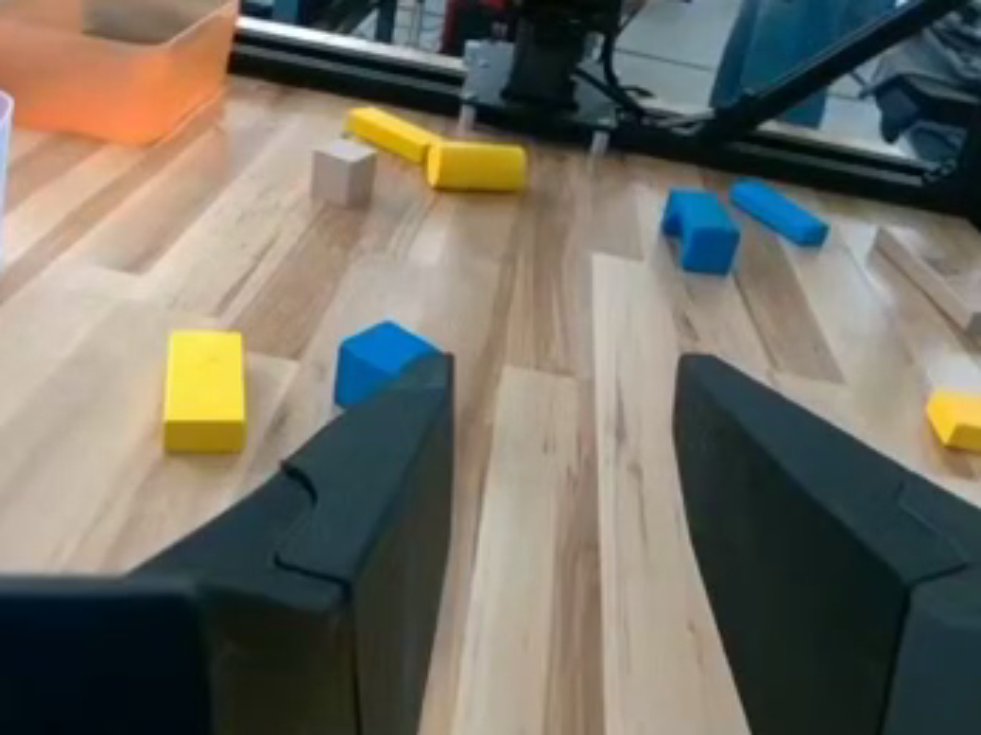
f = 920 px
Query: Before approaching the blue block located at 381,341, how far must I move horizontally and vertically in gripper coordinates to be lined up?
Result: Left: 58 mm; down: 111 mm.
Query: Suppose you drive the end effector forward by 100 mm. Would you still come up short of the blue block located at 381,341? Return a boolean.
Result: True
